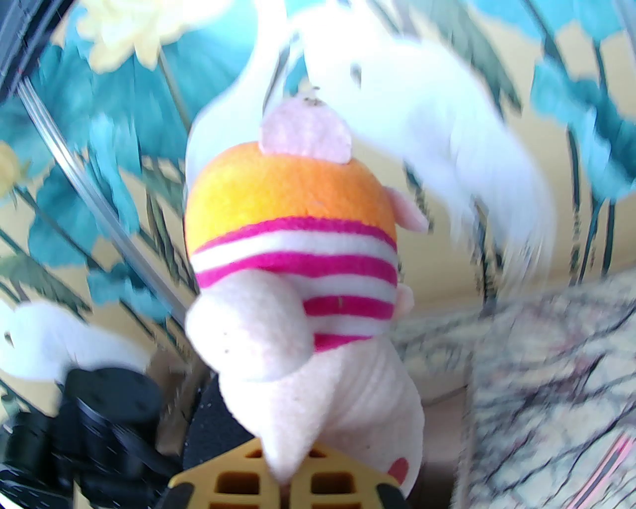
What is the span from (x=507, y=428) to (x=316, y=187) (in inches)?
19.34

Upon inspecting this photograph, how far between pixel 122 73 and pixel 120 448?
0.63 m

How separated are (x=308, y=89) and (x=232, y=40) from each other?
14.6 cm

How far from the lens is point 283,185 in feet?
0.25

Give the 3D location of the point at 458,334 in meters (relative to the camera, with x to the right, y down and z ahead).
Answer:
(0.313, 0.139, 0.534)

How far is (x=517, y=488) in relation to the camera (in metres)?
0.26

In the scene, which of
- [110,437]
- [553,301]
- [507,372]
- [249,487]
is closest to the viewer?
[249,487]

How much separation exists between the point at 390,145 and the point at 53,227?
0.76 metres

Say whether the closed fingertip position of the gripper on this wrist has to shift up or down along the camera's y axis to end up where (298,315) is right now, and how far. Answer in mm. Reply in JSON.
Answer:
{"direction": "up", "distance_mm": 37}

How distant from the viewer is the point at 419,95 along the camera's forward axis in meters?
0.39

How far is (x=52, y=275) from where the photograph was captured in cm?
64.5

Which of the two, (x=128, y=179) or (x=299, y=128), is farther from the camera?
(x=128, y=179)

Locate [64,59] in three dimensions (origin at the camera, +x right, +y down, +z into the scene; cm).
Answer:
(-50.6, -45.2, 51.2)

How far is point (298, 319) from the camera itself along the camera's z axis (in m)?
0.07

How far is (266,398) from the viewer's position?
2.82 inches

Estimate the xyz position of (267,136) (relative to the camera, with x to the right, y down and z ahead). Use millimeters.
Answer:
(-5, -30, 80)

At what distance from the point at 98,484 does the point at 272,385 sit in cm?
19.2

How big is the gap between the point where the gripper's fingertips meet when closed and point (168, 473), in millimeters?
150

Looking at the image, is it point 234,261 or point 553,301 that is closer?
point 234,261

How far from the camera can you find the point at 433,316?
1.969ft

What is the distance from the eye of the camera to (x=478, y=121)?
14.97 inches

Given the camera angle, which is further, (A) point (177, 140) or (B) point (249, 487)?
(A) point (177, 140)

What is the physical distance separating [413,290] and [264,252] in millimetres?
602

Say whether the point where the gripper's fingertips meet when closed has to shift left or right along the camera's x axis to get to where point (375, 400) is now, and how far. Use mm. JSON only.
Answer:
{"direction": "right", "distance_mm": 23}

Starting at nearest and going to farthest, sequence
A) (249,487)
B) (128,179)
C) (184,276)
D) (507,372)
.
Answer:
(249,487) < (507,372) < (128,179) < (184,276)

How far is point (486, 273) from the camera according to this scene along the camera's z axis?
0.53 meters

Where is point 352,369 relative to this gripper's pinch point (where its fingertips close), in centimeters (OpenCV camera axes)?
(1.4, -2.1, -1.2)
